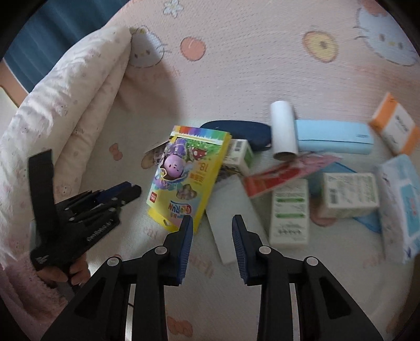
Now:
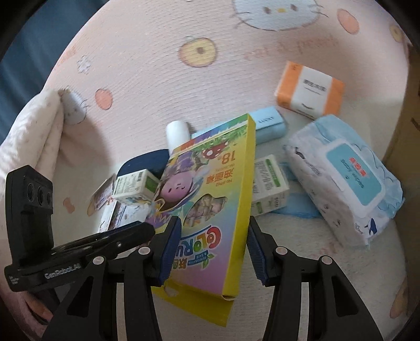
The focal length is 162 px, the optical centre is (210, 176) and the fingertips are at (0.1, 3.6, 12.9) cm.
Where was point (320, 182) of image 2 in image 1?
[393, 208]
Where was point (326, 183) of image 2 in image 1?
[396, 211]
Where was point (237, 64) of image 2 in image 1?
[349, 72]
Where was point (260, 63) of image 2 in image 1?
[366, 81]
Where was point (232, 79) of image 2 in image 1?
[341, 84]
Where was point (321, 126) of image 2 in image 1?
[401, 162]
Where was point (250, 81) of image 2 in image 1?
[354, 93]
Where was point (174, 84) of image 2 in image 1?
[289, 65]
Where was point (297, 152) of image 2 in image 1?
[384, 178]
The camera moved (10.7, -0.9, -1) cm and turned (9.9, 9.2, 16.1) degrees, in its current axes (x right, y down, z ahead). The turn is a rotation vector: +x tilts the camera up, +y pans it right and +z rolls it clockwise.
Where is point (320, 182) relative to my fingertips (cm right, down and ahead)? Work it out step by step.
In image 1: (393, 208)
Lens distortion: too large to triangulate
Depth ≈ 14.3 cm
Right of the camera ≈ 11.7 cm
Down from the camera ≈ 0.7 cm
From the fingertips = (right, down, depth) - fingertips = (11.7, 0.7, 14.3) - (0.1, 3.6, 12.9) = (11.6, -2.9, 1.4) cm
Between the fingers? no
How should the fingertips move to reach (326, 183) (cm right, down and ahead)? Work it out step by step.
In image 1: (396, 211)
Lens distortion: too large to triangulate
Depth ≈ 13.5 cm
Right of the camera ≈ 12.0 cm
Down from the camera ≈ 0.8 cm
From the fingertips = (right, down, depth) - fingertips = (12.0, 0.8, 13.5) - (0.1, 3.6, 12.9) = (11.9, -2.8, 0.6) cm
Between the fingers? no
